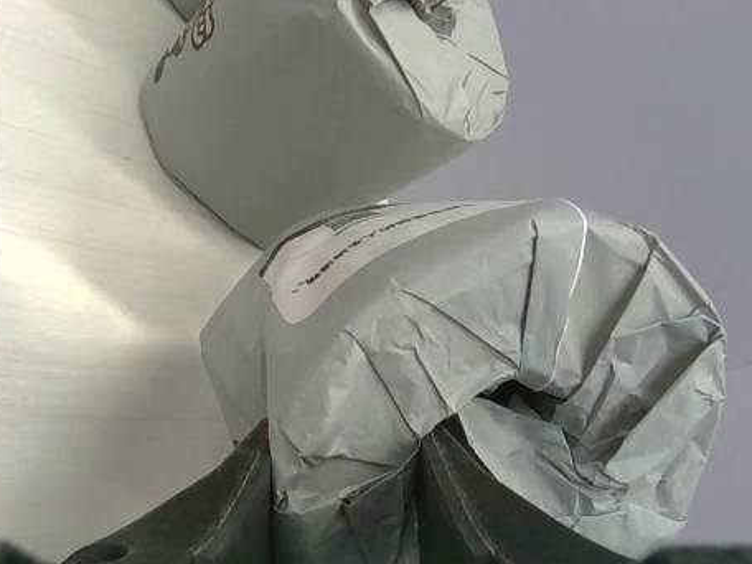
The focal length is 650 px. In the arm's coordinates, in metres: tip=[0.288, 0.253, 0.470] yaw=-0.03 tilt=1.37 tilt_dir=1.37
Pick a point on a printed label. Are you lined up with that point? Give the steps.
Printed label: at (309, 266)
Going straight down, the gripper lands at: (352, 431)
Offset right in the image ~ -0.016 m
Offset up in the image ~ 0.037 m
Image right, in the arm's axes = (cos(yaw), sin(yaw)) = (cos(-0.03), sin(-0.03)) = (1.000, -0.030)
Image up, in the arm's axes = (-sin(yaw), cos(yaw)) = (0.030, 1.000)
Move = offset right * image right + offset up * image up = -0.016 * (1.000, -0.030) + 0.037 * (0.030, 1.000) = (-0.015, 0.037) m
Goal = tip + move = (0.288, 0.253) + (-0.015, 0.037) = (0.273, 0.290) m
Length of the move = sqrt((-0.015)**2 + 0.037**2) = 0.040 m
Lined up (within 0.02 m)? 0.040 >= 0.02, so no
